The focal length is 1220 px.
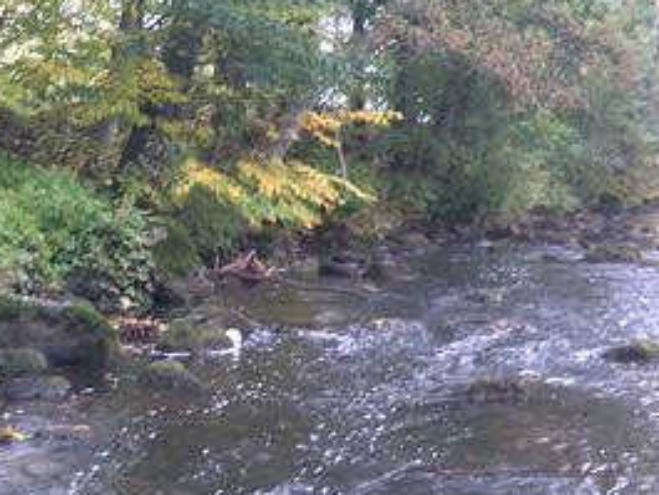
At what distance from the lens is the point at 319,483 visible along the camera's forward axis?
8.07m

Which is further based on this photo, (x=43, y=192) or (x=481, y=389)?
(x=43, y=192)

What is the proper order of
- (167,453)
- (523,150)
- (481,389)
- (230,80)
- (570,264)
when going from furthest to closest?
(523,150)
(570,264)
(230,80)
(481,389)
(167,453)

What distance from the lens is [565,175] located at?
33591 mm

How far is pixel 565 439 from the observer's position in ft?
30.0

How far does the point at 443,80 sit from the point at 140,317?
11561mm

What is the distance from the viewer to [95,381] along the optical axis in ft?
36.7

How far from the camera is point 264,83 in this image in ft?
56.3

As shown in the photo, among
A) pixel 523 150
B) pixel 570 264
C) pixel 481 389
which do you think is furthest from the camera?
pixel 523 150

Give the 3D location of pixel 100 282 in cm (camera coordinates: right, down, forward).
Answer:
(-264, 42, 1466)

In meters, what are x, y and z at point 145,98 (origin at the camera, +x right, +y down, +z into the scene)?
(-2.31, -1.88, 16.10)

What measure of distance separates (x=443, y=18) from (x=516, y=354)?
8.65m

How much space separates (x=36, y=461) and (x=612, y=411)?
4.63m

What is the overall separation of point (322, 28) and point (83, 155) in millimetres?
4807

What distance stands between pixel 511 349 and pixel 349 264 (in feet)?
23.1

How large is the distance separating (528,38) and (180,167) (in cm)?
821

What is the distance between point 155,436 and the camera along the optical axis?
30.6 ft

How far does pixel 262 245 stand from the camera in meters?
20.2

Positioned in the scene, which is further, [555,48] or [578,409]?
[555,48]

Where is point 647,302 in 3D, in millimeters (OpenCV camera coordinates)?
(4498, 763, 16885)

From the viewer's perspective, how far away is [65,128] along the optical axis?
16251 mm

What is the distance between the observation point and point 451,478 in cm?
810

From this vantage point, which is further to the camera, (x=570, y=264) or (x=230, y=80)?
(x=570, y=264)
